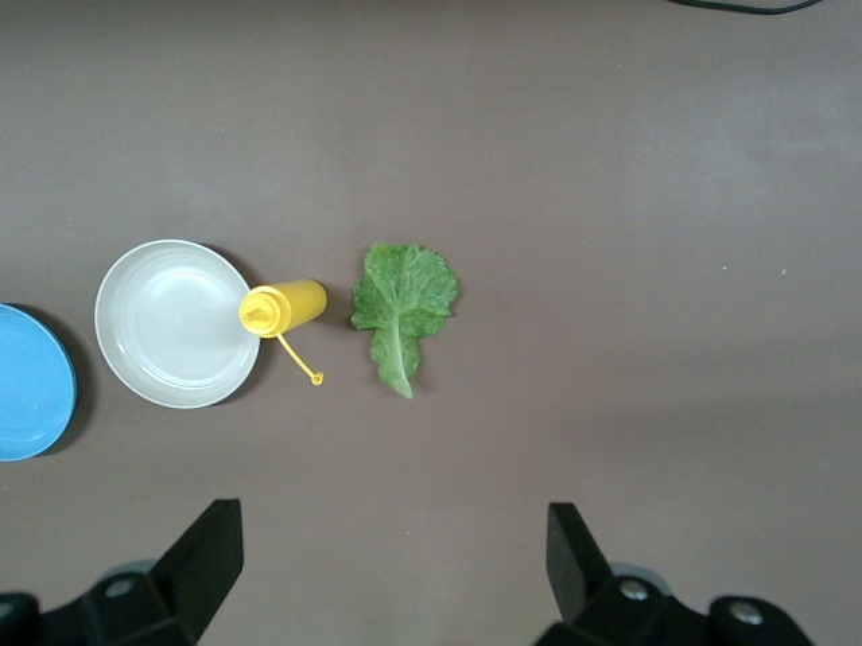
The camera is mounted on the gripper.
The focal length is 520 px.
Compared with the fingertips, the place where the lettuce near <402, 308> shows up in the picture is higher.
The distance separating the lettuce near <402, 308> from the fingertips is 0.427 metres.
